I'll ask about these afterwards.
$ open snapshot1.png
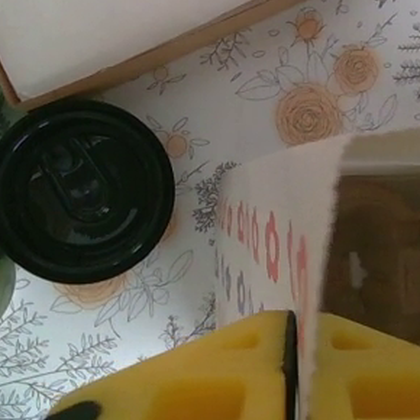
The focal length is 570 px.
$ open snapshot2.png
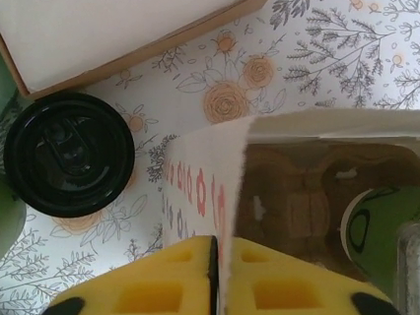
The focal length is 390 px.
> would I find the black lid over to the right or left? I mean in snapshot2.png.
left
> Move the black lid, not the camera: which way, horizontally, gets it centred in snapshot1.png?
right
